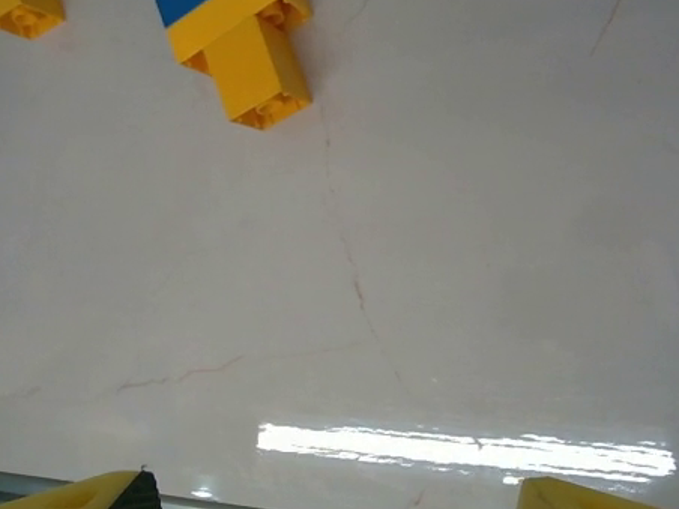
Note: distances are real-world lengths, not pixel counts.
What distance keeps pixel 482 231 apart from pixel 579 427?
0.095 metres

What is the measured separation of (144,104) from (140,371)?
0.157m

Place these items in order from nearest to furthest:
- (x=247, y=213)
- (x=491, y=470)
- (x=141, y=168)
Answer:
(x=491, y=470) < (x=247, y=213) < (x=141, y=168)

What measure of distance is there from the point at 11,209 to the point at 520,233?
0.325 metres

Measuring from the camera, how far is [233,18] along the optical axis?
0.277m

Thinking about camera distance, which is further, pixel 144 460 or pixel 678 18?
pixel 144 460

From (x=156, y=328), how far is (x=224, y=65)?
156mm

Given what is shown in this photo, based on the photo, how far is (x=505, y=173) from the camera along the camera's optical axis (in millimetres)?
262

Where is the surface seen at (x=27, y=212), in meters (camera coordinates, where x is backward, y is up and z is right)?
(-0.383, 0.028, -0.204)

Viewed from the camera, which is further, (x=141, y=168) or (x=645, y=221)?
(x=141, y=168)

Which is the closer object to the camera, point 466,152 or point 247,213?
point 466,152

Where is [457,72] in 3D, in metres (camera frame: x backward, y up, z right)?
(-0.269, 0.081, 0.052)

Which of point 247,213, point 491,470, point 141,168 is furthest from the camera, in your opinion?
point 141,168

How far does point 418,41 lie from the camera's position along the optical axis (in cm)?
27.5

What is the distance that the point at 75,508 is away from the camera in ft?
0.245

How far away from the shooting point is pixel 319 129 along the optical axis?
0.297m

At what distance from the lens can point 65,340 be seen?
14.77 inches

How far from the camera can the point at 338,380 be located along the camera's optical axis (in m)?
0.298

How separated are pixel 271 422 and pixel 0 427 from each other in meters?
0.225

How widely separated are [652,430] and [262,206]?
20.9 cm

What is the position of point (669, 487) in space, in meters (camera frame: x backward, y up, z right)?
(-0.240, -0.096, 0.137)

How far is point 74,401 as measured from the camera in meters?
0.374

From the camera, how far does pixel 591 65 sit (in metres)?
0.247
